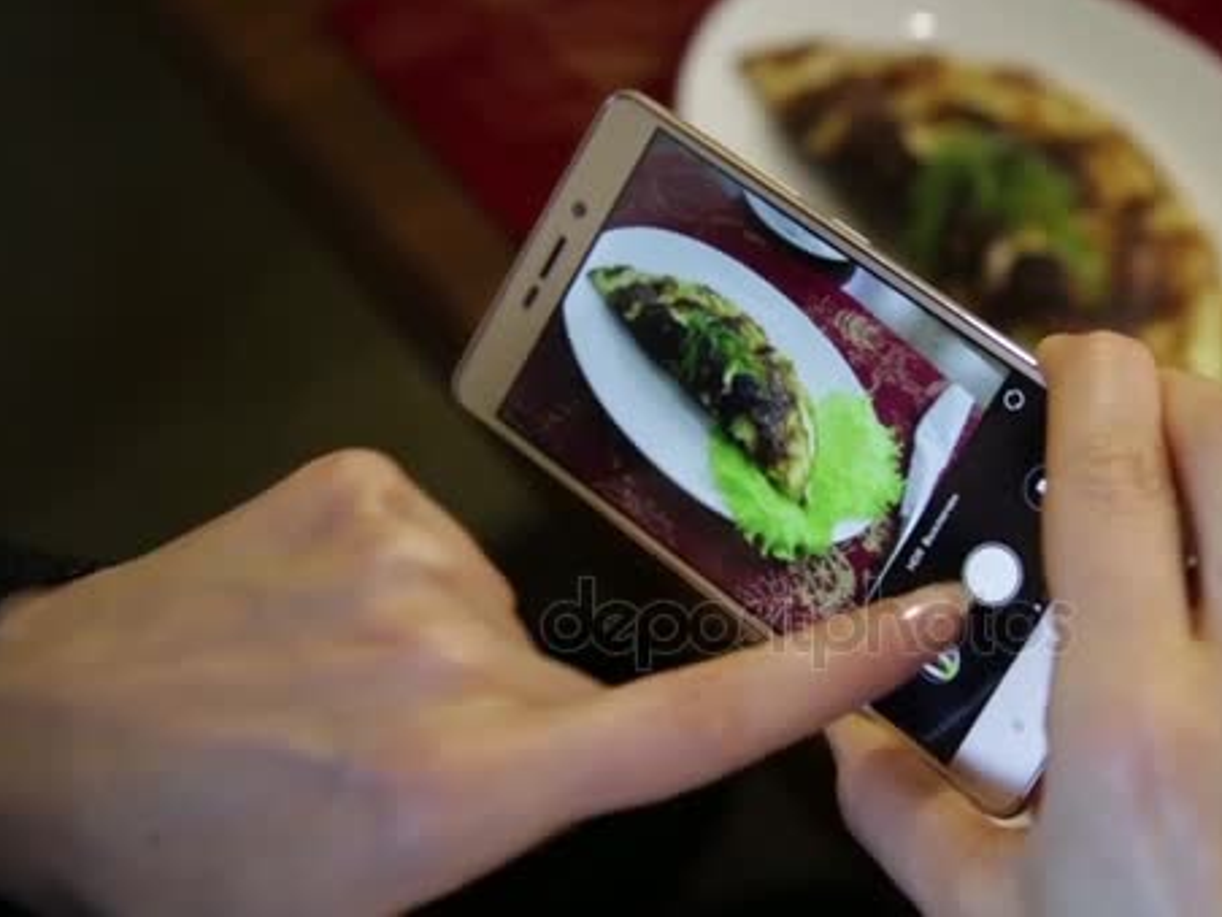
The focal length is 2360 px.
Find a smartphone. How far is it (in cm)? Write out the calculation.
Pixel: (779, 423)
Edge pixels: (552, 196), (1044, 677)
Size in pixels = √((1044 - 552)² + (677 - 196)²) = 688 px
True size ≈ 14.6 cm
Depth = focal length · true size / size in pixels = 2360 · 14.6 / 688 = 50.1 cm
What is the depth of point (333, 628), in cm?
43.9
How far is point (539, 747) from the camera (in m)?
0.419
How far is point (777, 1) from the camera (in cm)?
64.8
